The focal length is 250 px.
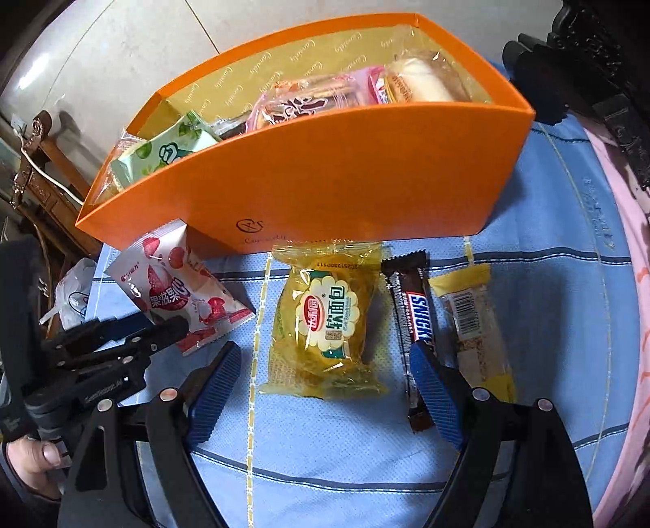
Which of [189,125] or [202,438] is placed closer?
[202,438]

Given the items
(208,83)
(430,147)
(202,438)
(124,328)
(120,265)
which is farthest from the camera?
(208,83)

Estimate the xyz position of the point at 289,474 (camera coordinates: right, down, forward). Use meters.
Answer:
(-0.027, 0.145, 0.138)

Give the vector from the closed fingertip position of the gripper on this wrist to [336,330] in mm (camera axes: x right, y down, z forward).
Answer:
(4, -7, 4)

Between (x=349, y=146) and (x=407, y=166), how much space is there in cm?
3.1

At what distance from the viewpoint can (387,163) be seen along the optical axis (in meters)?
0.107

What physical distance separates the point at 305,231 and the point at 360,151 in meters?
0.081

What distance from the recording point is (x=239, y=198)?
13.4cm

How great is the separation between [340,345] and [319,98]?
0.457 feet

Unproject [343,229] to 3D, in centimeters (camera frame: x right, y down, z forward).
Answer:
(1.1, -3.2, 16.8)

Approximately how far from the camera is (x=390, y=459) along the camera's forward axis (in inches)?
5.03

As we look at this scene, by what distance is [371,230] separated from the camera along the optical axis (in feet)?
0.548

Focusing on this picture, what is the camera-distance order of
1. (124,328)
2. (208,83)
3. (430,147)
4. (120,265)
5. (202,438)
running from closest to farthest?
(202,438) → (430,147) → (120,265) → (124,328) → (208,83)

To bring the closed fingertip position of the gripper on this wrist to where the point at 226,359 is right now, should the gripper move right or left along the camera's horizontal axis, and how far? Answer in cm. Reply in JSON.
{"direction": "left", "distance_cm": 4.4}

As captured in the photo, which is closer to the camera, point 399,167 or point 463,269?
point 399,167

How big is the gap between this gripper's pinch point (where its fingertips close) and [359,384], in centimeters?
3.3

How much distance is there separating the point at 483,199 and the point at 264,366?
0.187 meters

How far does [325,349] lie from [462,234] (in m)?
0.128

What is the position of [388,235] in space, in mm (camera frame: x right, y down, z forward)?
(44, -29, 173)

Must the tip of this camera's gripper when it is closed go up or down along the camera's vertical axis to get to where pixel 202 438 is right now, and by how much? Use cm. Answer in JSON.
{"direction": "down", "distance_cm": 2.0}

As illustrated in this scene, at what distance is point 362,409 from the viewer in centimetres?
14.6

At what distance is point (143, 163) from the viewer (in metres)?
0.134

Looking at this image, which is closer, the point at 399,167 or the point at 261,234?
the point at 399,167

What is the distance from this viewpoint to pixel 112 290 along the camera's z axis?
0.252m

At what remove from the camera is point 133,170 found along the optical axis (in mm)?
127

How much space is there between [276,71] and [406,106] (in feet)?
0.805

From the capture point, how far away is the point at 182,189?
12.1 centimetres
